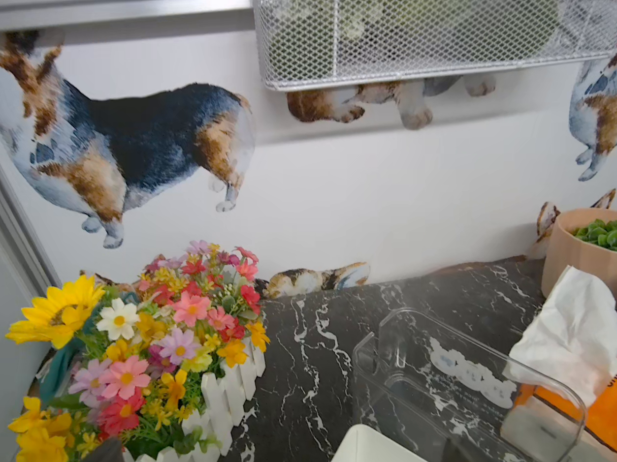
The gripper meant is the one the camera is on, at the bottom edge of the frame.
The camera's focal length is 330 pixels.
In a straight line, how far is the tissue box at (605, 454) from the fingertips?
approx. 37.3 cm

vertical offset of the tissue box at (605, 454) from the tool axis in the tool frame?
down: 19.1 cm

